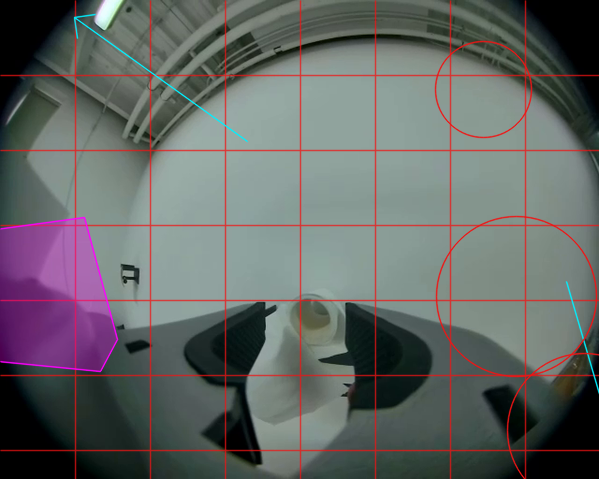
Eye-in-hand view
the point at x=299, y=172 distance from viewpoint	12 inches
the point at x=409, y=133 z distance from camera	9 inches
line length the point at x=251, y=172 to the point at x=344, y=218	11 inches
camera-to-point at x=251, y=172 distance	14 inches
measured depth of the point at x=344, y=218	10 inches
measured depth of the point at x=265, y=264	11 inches
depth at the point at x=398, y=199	9 inches
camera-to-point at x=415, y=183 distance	8 inches
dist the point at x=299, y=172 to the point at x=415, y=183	9 inches
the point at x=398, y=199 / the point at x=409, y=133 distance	7 inches
